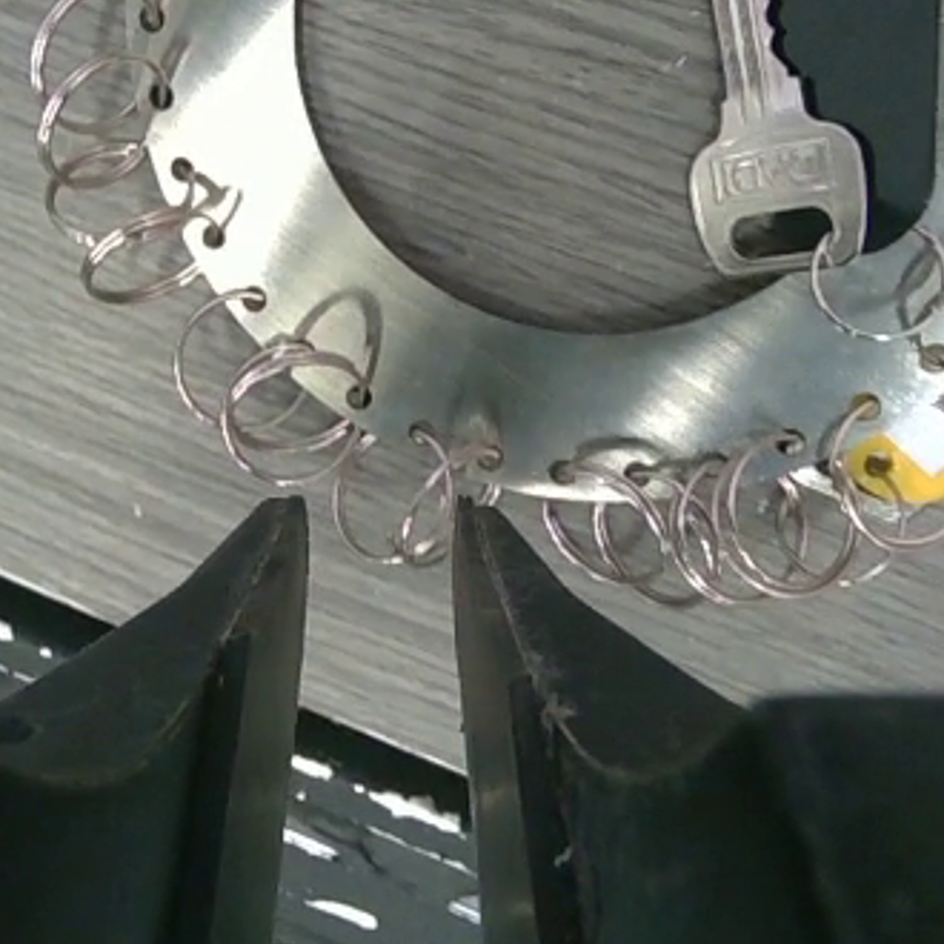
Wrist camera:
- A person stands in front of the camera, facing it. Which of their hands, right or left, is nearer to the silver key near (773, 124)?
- left
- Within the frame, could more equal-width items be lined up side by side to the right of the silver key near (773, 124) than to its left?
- no
